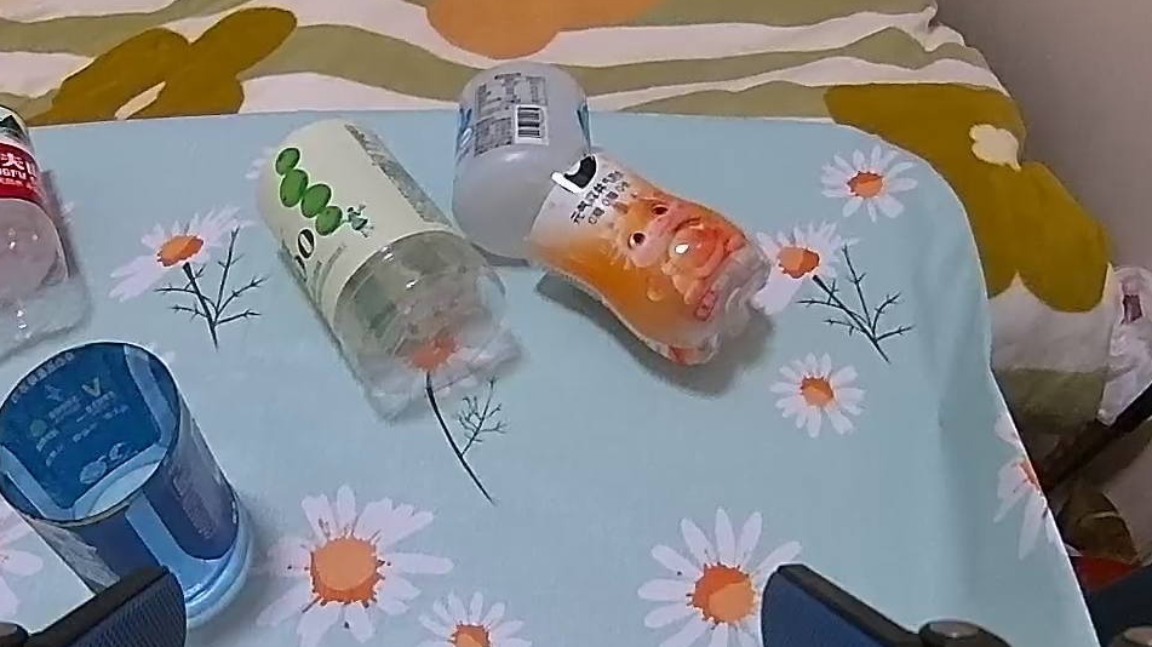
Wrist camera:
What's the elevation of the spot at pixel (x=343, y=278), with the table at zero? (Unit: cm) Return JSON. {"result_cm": 5.1}
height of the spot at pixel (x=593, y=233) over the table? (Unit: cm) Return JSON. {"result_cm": 4.6}
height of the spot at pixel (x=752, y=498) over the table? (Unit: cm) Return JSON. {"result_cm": 0.0}
